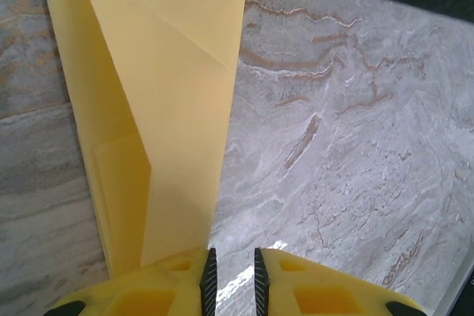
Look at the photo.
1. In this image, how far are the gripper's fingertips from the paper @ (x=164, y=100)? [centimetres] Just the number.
4.8
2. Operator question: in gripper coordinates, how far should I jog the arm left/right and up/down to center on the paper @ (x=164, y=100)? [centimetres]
left: 1.8, then up: 4.3
